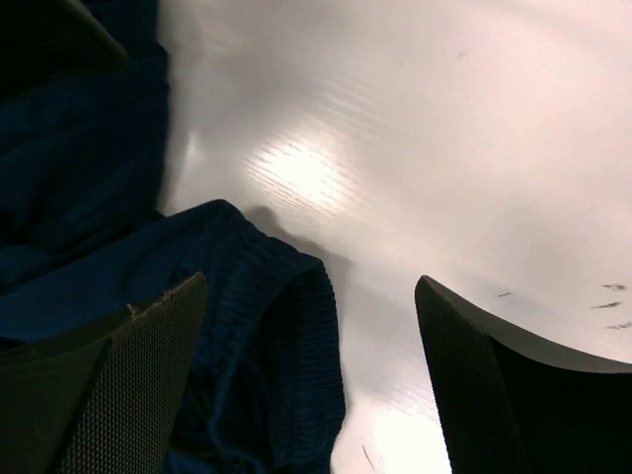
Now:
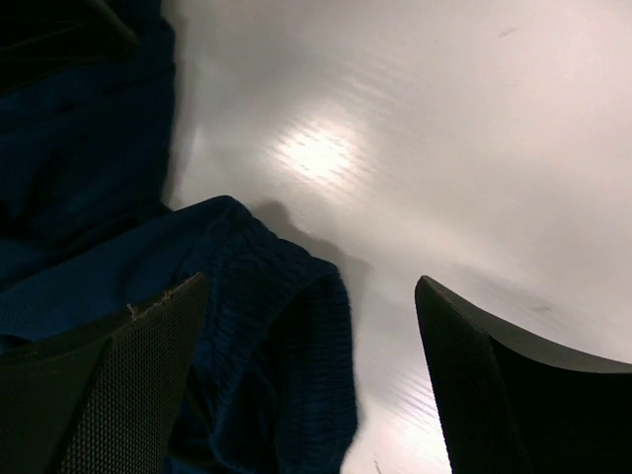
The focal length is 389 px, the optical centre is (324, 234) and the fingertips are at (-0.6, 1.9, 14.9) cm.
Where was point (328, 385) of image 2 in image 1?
[316, 374]
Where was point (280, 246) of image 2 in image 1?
[270, 243]
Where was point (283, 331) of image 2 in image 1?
[275, 324]
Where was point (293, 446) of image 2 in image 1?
[285, 432]
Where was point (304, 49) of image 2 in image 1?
[288, 70]
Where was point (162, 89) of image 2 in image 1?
[156, 107]
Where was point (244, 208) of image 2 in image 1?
[237, 211]
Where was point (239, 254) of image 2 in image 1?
[234, 250]
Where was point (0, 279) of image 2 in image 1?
[10, 281]
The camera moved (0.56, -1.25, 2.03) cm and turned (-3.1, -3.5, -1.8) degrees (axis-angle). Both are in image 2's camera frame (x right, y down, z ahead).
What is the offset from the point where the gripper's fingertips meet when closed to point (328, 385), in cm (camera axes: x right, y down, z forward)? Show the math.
In image 1: (316, 374)
Lens distortion: small
Without the rotation = (316, 374) rotated by (3.1, 3.5, 1.8) degrees = (336, 351)
Shift in y = 351 - 385 = -34 px
Pixels from centre = 351 - 234 = 117 px
Depth = (focal length * move down - pixels from centre * move ahead) / shift = (389 * (-1.25) - 117 * 2.03) / (-34) = (-486.25 - 237.51) / (-34) = -723.76 / (-34) = 21.3 cm
Right of the camera = (x - centre x) * depth / focal length = (328 - 324) * 21.3 / 389 = 0.2 cm
Down from the camera = (y - centre y) * depth / focal length = (385 - 234) * 21.3 / 389 = 8.3 cm
From the fingertips = (right, down, depth) - fingertips = (0.2, 8.3, 21.3) - (-0.6, 1.9, 14.9) = (0.8, 6.4, 6.4) cm
Between the fingers? no
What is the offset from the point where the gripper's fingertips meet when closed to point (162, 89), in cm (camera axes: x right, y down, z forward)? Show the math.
In image 1: (156, 107)
Lens distortion: small
Without the rotation = (156, 107) rotated by (3.1, 3.5, 1.8) degrees = (185, 82)
Shift in x = 185 - 162 = 23 px
Pixels from centre = 185 - 324 = -139 px
Depth = (focal length * move right - pixels from centre * move ahead) / shift = (389 * 0.56 - (-139) * 2.03) / 23 = (217.84 - (-282.17)) / 23 = 500.01 / 23 = 21.7 cm
Right of the camera: about -9.2 cm
Down from the camera: about -8.2 cm
From the fingertips = (right, down, depth) - fingertips = (-9.2, -8.2, 21.7) - (-0.6, 1.9, 14.9) = (-8.6, -10.1, 6.8) cm
Between the fingers? no
